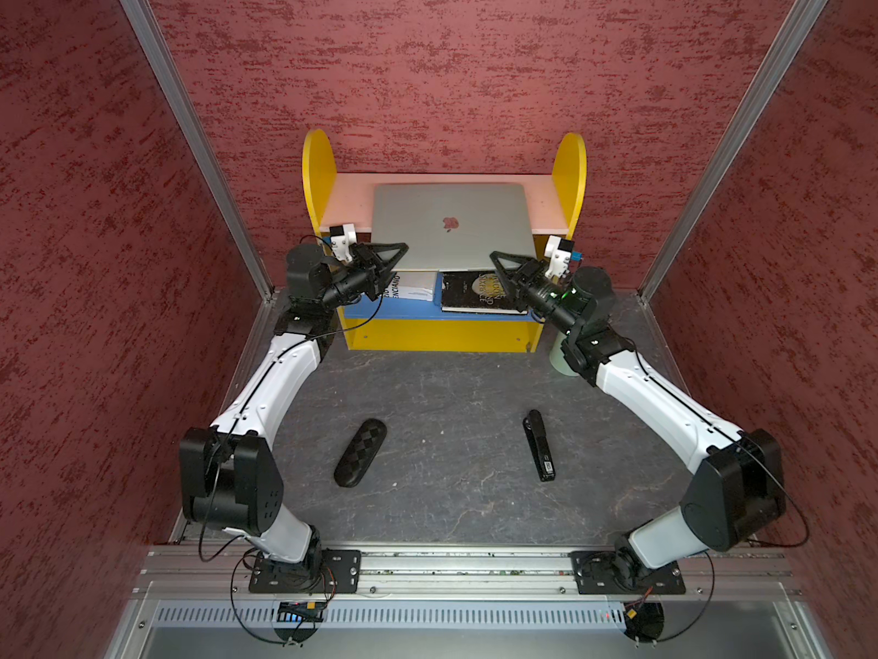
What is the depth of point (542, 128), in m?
0.881
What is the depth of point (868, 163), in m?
0.620
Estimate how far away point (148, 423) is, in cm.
76.9
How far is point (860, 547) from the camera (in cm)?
63.6
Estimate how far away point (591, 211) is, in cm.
105.6
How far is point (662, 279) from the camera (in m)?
1.199
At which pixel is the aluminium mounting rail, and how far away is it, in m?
(721, 571), 0.788 m
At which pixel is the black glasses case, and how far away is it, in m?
(363, 448), 0.875 m
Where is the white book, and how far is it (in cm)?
(408, 292), 99.8 cm
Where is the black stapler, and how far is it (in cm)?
(534, 422), 90.1 cm
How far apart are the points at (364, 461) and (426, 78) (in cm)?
81.3
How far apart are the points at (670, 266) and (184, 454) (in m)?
1.233
